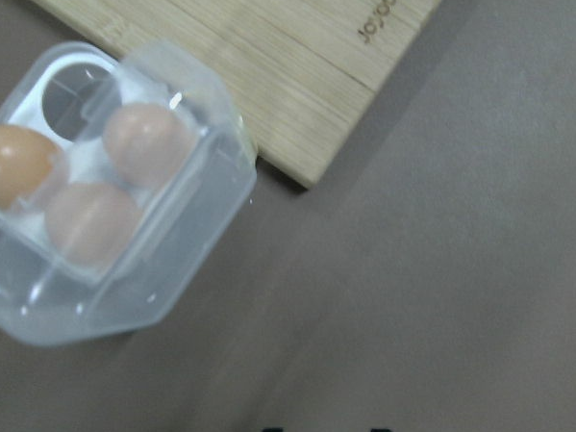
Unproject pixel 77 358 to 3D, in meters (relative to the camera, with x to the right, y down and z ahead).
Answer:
(-0.117, 0.079, 0.247)

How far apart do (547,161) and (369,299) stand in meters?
0.135

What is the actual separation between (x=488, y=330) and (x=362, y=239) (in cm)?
8.7

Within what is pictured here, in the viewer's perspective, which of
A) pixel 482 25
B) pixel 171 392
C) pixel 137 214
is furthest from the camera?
pixel 482 25

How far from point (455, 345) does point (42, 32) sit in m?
0.313

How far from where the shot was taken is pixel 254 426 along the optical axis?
244mm

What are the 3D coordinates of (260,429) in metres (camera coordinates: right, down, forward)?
(-0.015, 0.117, 0.244)

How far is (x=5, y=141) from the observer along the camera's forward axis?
21.3 cm

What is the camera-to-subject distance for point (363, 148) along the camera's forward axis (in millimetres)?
263

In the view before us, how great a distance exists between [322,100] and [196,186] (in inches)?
3.49

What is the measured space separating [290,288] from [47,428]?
153 millimetres

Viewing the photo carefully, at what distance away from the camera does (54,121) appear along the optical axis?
0.240 metres

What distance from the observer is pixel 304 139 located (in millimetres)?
258

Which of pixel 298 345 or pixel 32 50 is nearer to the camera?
pixel 298 345

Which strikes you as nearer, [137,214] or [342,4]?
[137,214]

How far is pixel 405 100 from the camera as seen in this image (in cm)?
26.7

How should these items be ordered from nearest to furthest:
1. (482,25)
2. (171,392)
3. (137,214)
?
1. (137,214)
2. (171,392)
3. (482,25)

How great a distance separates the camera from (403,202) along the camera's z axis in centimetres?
25.9

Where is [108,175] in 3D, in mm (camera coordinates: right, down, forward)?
(-89, -20, 220)

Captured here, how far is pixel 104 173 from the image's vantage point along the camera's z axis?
0.724ft

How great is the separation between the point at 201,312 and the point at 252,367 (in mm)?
42

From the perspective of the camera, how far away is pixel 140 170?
21.9 cm

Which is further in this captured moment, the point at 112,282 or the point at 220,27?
the point at 220,27
